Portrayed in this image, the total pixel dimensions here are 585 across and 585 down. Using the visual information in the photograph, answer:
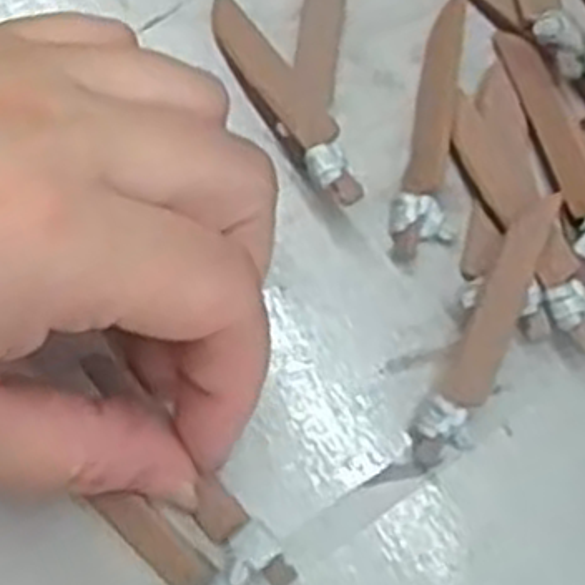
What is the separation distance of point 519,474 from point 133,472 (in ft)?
0.267

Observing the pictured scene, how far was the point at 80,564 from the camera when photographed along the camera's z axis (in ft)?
0.787

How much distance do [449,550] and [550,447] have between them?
0.099 feet

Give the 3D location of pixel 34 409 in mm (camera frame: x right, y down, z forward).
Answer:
(-46, 21, 209)

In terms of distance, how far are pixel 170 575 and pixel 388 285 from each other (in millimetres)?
75

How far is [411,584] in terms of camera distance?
247 millimetres

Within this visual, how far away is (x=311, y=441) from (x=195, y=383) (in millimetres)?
39

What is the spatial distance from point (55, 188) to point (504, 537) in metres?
0.124

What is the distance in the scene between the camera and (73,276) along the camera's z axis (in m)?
0.185

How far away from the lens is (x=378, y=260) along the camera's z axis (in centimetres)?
25.5

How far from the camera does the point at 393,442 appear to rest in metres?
0.250

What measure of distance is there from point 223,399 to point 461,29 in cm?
10.1

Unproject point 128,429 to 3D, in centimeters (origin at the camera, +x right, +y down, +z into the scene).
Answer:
(-3.1, 2.6, 22.3)

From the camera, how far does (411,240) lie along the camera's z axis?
251mm

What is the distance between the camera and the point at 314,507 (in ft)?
0.810

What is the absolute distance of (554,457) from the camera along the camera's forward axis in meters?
0.253

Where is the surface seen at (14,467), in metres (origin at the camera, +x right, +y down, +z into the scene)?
(-0.050, 0.032, 0.211)

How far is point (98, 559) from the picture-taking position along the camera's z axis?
240mm
